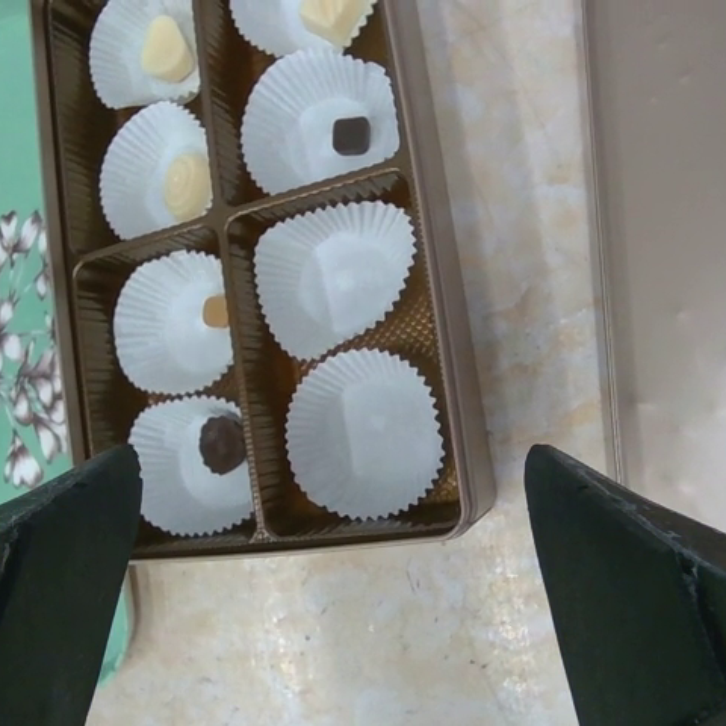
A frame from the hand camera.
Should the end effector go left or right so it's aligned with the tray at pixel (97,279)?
left
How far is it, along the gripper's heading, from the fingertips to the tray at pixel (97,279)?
18.5 centimetres
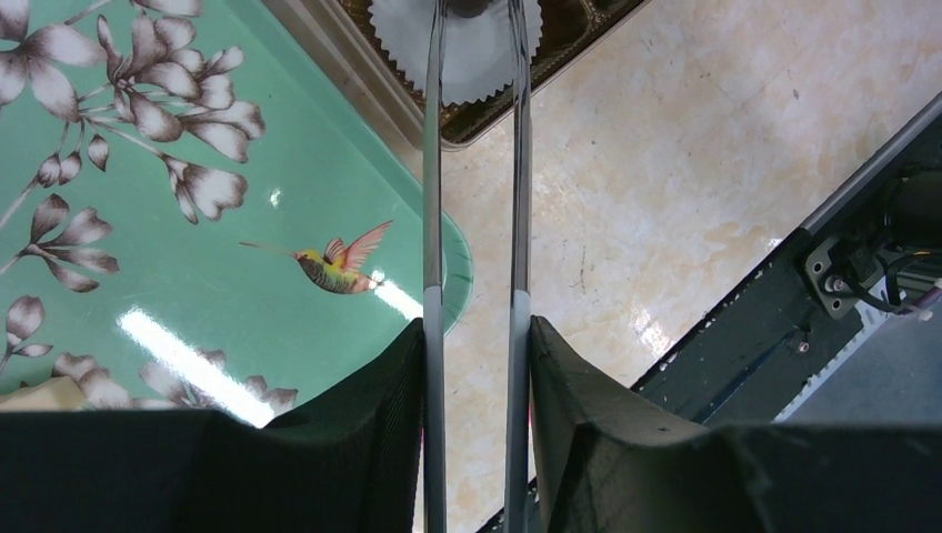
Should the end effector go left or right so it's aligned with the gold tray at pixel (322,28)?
left
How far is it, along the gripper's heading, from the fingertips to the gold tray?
15.1 centimetres
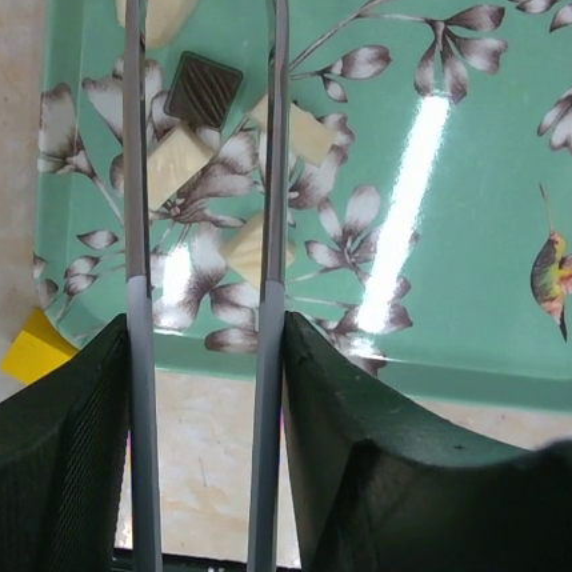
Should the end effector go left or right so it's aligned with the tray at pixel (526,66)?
right
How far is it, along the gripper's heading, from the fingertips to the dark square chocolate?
11.6 centimetres
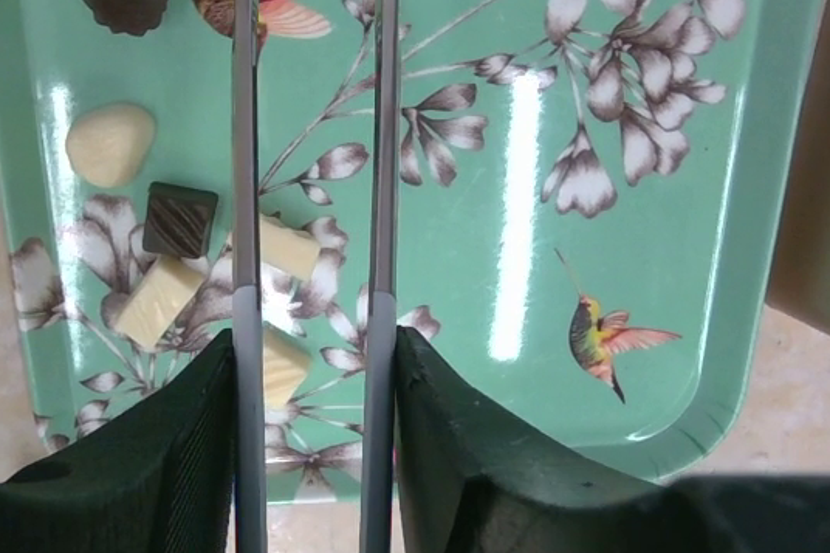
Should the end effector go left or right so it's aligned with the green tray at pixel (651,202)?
right
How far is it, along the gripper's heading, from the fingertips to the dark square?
9.7 centimetres
